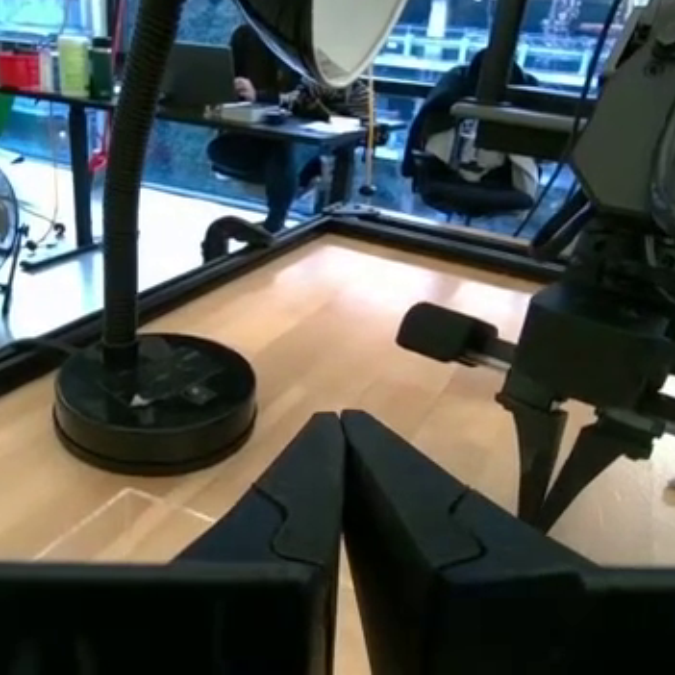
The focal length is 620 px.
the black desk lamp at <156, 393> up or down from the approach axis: down
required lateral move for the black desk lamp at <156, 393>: left
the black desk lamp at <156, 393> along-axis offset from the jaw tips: 237 mm
